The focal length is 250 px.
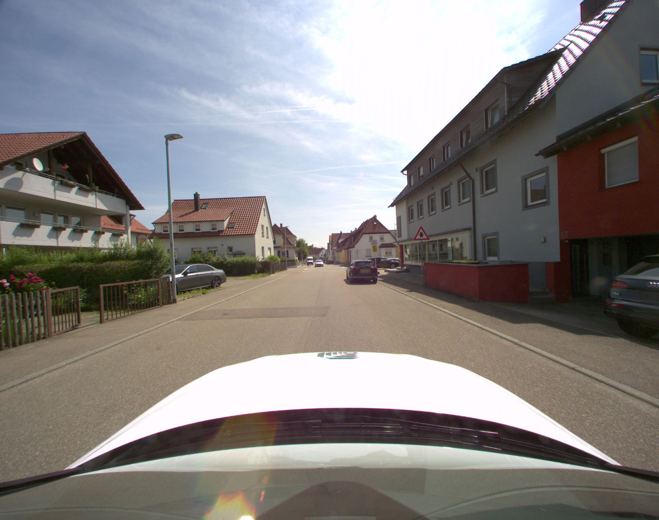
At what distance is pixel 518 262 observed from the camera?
10.1 m

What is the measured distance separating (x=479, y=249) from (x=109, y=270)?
1616cm

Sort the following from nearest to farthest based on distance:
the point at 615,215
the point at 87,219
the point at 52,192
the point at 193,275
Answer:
the point at 615,215, the point at 193,275, the point at 52,192, the point at 87,219

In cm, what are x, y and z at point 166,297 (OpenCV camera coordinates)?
(-617, 142, 909)

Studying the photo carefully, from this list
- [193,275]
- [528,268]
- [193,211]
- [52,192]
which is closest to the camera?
[528,268]

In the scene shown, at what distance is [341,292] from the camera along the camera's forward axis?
1142cm

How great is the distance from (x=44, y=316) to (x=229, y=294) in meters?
6.61

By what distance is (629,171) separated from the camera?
658cm

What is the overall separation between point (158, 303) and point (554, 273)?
13.8 m

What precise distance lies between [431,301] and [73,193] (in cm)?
2164

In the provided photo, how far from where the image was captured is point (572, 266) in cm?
862

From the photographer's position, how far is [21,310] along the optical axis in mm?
4790

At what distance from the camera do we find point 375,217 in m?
51.7

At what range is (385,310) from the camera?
7.31m

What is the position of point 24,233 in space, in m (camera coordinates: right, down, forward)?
(-16.15, -1.28, 12.85)

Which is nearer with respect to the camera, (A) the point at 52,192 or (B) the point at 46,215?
(A) the point at 52,192

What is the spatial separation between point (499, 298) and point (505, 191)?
519 cm

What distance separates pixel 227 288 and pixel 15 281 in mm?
7594

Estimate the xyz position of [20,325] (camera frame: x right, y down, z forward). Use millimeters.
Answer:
(-6019, 1270, 4730)

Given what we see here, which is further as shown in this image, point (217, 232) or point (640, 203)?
point (217, 232)

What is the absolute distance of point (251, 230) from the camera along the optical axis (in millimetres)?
27011

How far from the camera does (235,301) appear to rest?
9853mm

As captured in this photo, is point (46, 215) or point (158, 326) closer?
point (158, 326)
